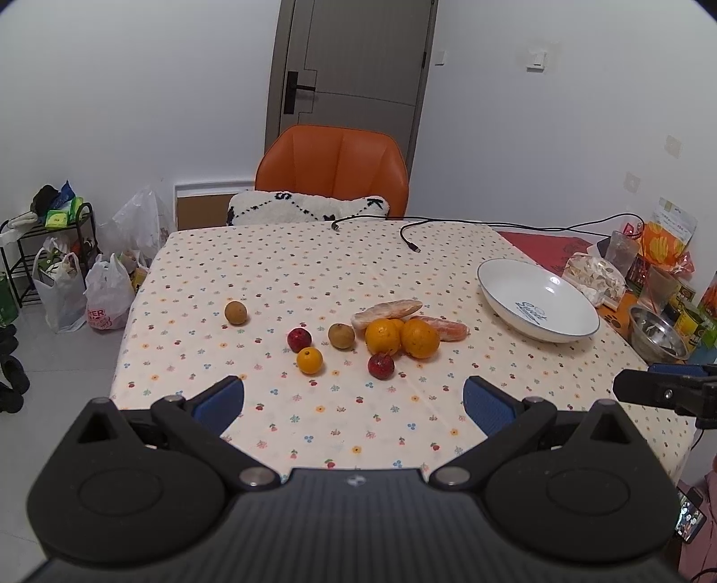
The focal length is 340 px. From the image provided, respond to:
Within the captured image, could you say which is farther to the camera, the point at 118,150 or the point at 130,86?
the point at 118,150

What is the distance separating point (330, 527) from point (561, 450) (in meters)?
0.053

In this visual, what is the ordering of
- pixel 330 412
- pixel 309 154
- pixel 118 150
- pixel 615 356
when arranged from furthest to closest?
pixel 118 150 → pixel 309 154 → pixel 615 356 → pixel 330 412

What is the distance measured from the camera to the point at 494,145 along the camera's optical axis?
1.265 metres

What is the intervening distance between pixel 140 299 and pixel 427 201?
1688 millimetres

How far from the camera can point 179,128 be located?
1.355 metres

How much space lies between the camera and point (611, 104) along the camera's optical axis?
702 millimetres

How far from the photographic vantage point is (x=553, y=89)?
35.60 inches

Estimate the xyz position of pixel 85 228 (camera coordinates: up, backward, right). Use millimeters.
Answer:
(377, -1294, -1418)

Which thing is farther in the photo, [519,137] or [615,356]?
[519,137]

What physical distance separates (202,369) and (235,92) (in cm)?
161.0

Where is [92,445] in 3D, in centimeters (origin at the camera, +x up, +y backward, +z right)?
(-3.5, -5.6, -6.3)

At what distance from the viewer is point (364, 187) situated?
40.10 inches

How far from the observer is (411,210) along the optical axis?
1965 millimetres

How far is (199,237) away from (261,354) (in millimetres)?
319

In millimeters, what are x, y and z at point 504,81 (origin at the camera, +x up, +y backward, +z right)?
(946, -1112, 642)

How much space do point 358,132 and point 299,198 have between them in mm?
317

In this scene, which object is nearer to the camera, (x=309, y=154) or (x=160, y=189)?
(x=309, y=154)

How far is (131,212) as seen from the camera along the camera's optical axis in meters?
1.268

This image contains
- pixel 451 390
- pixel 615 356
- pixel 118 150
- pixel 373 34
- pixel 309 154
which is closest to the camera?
pixel 451 390

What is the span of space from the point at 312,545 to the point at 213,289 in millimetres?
408

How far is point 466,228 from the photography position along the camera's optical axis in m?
0.732

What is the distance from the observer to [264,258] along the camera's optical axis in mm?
495
